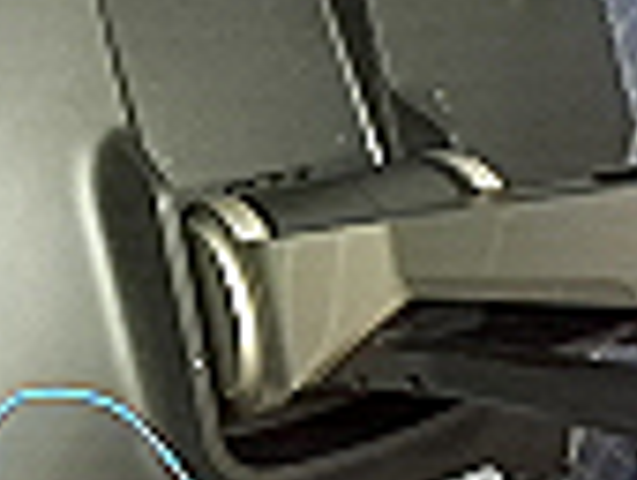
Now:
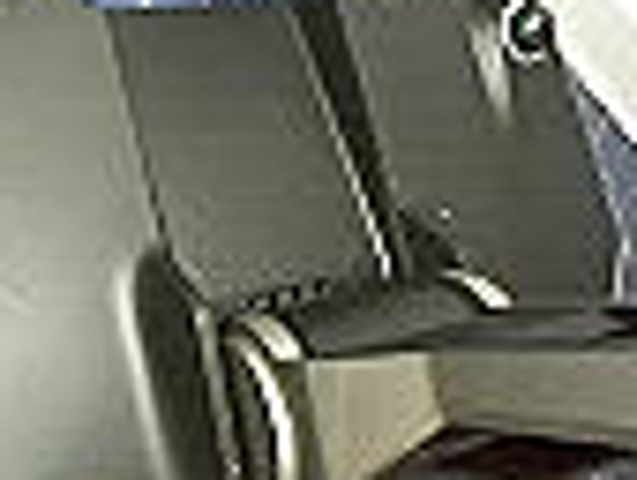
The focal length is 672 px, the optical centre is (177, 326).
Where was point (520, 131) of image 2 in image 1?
[532, 10]
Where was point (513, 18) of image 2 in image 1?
out of view
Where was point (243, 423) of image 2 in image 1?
[206, 310]
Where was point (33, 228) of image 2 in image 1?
out of view
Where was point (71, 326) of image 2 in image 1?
[27, 212]
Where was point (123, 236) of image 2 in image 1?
[84, 115]
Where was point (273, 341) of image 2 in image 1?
[236, 221]
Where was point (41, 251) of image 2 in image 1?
out of view
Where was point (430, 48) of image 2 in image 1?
out of view
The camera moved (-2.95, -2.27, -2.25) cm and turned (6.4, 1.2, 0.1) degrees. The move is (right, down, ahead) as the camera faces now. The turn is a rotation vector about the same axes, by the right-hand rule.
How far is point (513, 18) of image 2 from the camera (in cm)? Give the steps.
In image 1: out of view, so can't triangulate
Depth ≈ 57.0 cm
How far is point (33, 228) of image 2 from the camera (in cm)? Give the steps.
In image 1: out of view, so can't triangulate
Depth ≈ 41.7 cm
